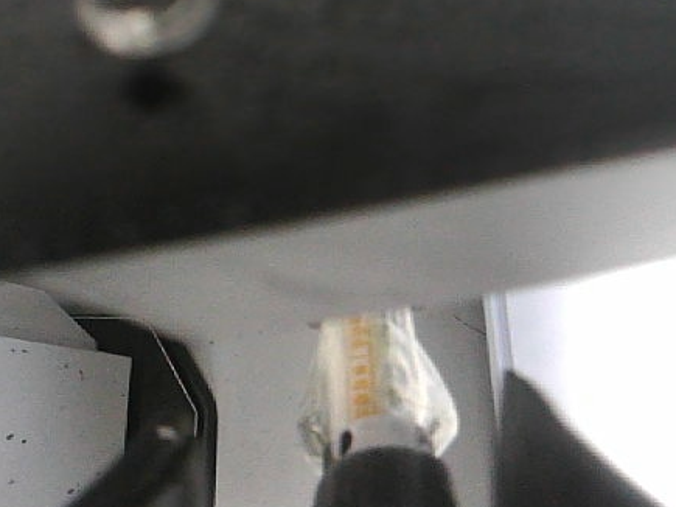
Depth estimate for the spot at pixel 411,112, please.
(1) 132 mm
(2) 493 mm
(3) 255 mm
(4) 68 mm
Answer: 1
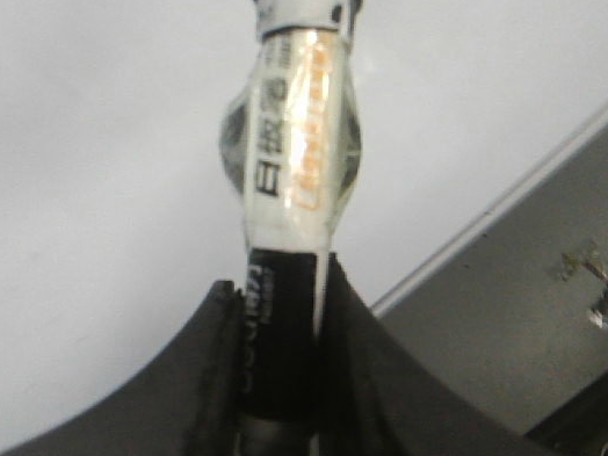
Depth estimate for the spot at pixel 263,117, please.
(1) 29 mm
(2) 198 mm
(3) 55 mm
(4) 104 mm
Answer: 4
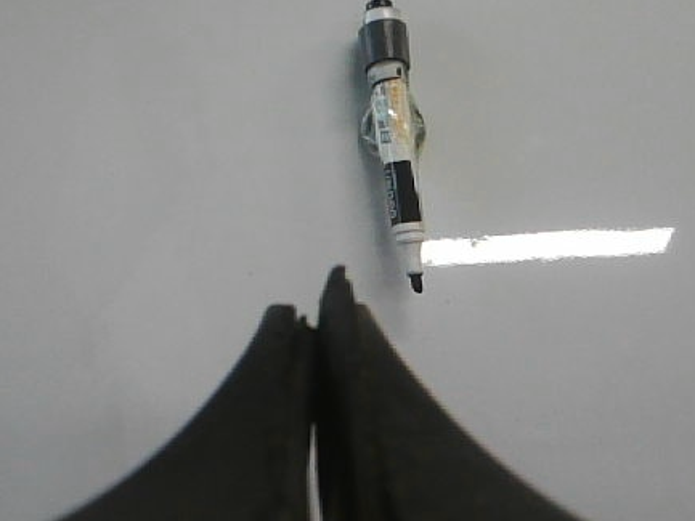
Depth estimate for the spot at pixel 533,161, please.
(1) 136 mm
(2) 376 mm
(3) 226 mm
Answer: 2
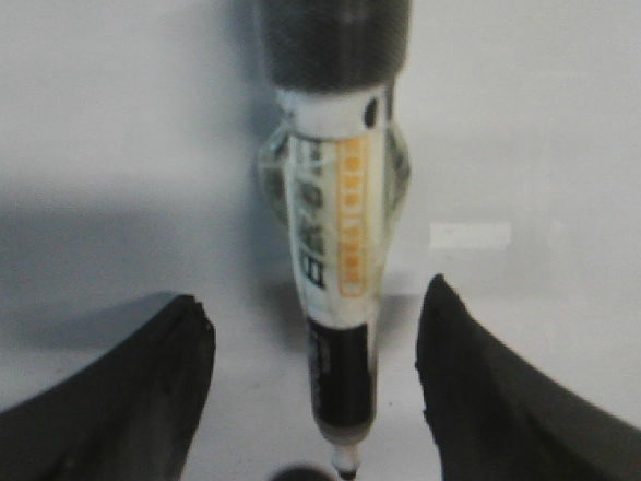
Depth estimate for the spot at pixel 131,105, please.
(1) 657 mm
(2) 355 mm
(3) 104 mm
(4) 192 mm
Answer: 3
